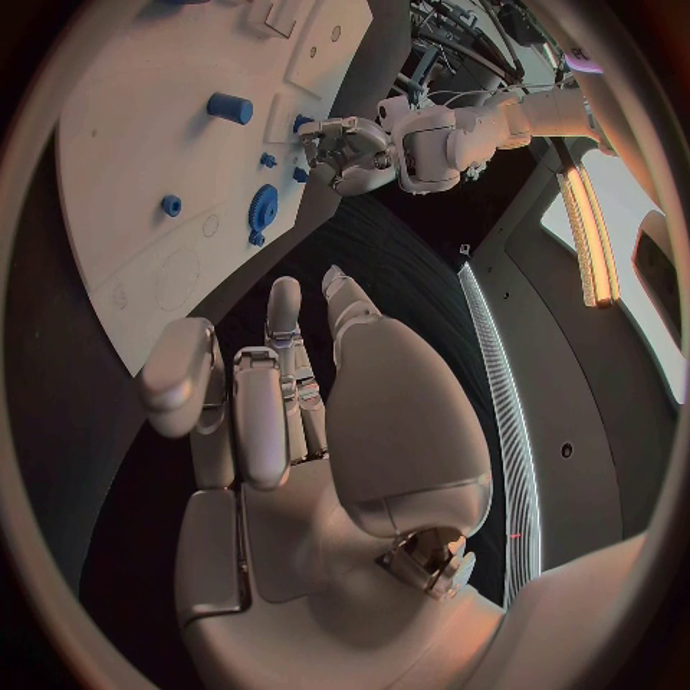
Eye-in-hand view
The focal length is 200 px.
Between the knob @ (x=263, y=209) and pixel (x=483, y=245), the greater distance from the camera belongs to pixel (x=483, y=245).
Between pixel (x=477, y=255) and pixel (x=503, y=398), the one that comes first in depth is pixel (x=503, y=398).
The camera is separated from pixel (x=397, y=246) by 1.9 meters.
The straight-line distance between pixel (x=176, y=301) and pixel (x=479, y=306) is 2.5 meters.
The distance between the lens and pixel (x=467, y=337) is 1.6 meters.
